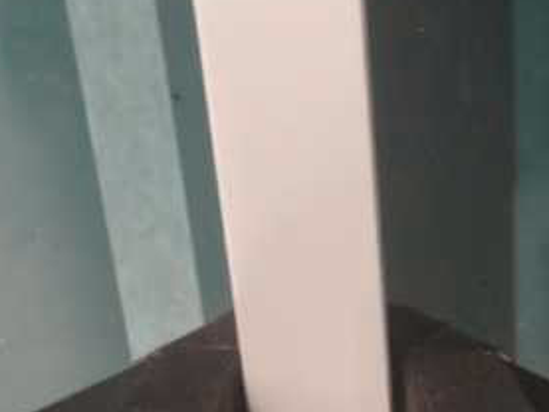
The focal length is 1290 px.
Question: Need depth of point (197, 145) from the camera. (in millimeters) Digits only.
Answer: 180

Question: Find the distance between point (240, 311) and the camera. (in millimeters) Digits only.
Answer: 119

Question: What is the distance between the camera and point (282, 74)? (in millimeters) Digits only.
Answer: 110

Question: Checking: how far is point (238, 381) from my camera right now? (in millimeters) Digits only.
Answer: 128

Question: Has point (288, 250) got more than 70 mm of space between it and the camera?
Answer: Yep

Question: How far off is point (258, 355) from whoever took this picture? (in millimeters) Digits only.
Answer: 120

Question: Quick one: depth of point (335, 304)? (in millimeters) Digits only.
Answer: 118

